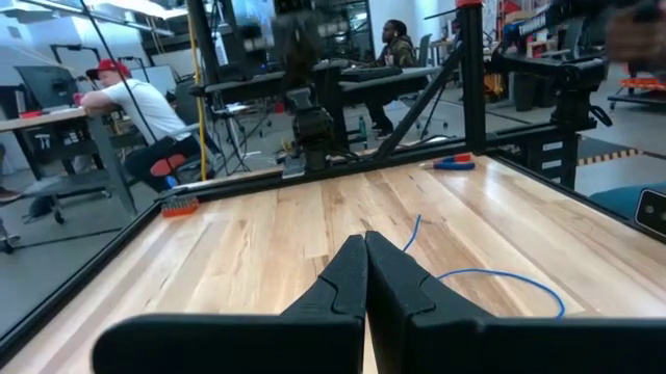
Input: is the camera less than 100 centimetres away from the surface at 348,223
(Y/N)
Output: Y
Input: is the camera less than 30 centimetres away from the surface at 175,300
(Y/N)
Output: N
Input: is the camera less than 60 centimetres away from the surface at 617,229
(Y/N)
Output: Y
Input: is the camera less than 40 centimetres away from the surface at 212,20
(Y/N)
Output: N
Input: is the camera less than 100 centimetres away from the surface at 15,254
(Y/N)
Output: N
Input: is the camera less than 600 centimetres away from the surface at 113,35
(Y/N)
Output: Y
